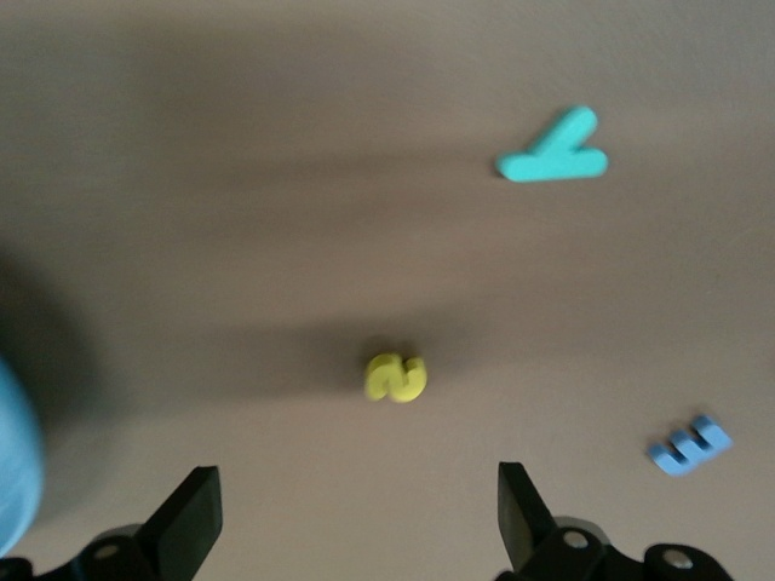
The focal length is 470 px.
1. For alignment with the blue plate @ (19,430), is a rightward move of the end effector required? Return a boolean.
False
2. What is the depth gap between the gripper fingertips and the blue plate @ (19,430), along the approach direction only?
Something like 0.007 m.
